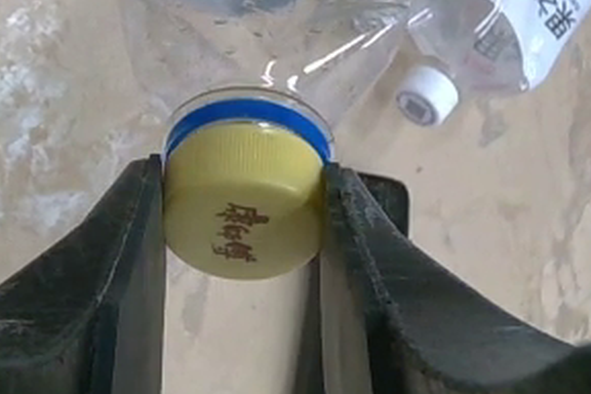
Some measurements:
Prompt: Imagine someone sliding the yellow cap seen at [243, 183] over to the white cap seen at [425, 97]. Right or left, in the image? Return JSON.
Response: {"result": "right"}

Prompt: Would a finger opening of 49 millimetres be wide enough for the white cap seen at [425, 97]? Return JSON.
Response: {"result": true}

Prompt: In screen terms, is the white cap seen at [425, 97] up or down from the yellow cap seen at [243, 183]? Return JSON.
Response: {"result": "up"}

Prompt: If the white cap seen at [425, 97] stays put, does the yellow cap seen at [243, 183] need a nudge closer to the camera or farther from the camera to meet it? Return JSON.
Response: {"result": "farther"}

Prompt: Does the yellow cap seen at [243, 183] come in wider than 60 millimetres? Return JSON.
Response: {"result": false}

